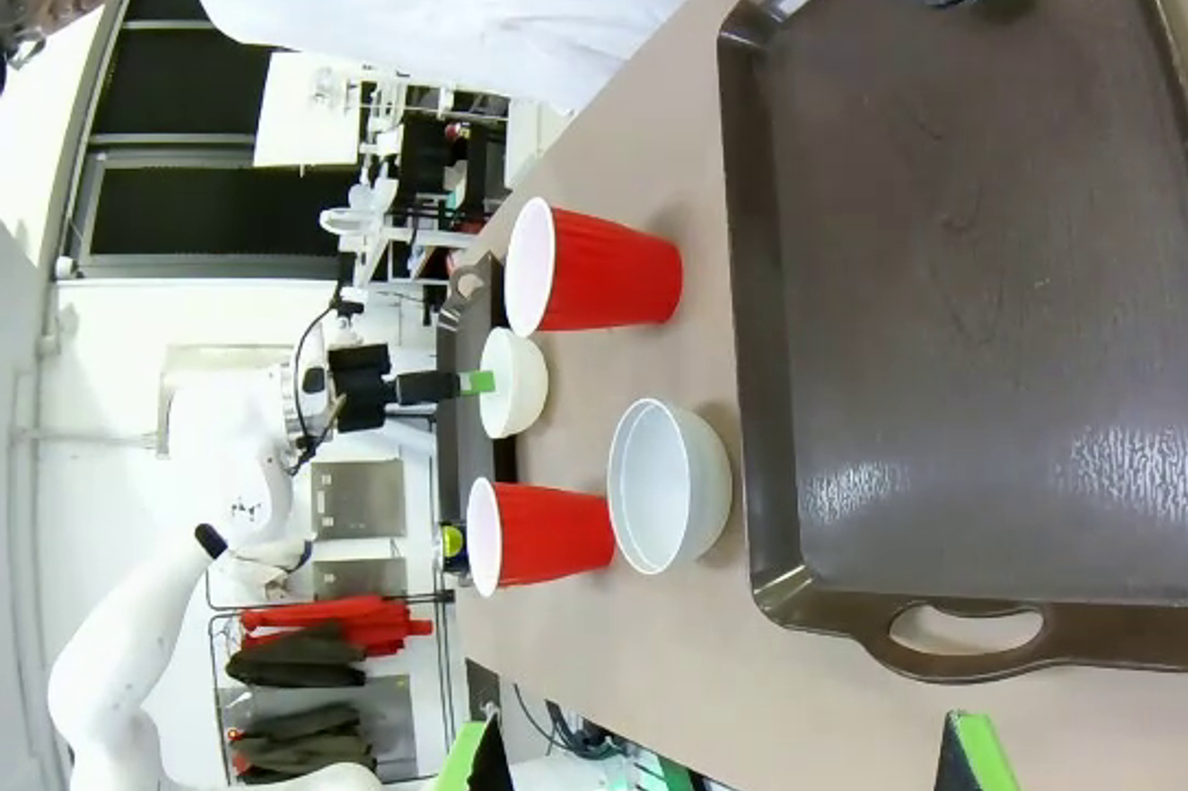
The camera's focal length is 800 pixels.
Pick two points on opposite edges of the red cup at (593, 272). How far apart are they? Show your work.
Physical size ≈ 7.9 cm
Endpoints: (575, 330), (610, 221)
Apparent size = √((610 - 575)² + (330 - 221)²) = 114 px
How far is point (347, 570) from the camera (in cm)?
391.5
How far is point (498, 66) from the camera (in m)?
0.693
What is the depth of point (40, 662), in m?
2.912
